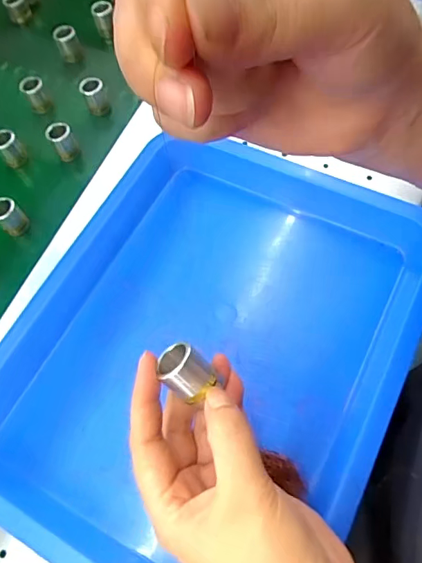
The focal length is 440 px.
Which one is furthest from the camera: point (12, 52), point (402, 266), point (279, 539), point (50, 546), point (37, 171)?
point (12, 52)

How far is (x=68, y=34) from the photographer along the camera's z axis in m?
0.496

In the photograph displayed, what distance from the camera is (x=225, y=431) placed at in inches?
7.71

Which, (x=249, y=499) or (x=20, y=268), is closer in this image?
(x=249, y=499)

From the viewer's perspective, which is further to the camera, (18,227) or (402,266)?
(18,227)

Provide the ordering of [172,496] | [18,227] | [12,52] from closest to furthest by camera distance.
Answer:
1. [172,496]
2. [18,227]
3. [12,52]

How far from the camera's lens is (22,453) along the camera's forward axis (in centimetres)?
30.6

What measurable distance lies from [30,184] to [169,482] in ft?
1.245

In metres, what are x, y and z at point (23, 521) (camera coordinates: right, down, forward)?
(-0.115, 0.147, 0.273)

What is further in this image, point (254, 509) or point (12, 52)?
point (12, 52)

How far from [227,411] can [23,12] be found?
57.3 centimetres

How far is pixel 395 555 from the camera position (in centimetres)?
29.9

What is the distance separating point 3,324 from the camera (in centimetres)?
36.9

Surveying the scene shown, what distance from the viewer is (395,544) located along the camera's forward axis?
30.5 cm

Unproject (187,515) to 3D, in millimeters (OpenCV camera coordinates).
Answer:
(-11, 104, 197)

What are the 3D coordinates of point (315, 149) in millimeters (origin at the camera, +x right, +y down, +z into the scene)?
(40, -51, 172)

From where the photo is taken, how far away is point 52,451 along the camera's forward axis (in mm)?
310

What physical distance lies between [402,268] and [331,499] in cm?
18.3

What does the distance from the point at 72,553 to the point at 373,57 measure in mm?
294

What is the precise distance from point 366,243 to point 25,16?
50.1 cm

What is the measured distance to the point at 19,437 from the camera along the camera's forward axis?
0.308m

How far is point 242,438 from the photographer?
19.4 centimetres

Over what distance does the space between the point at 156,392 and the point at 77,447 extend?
0.132 metres
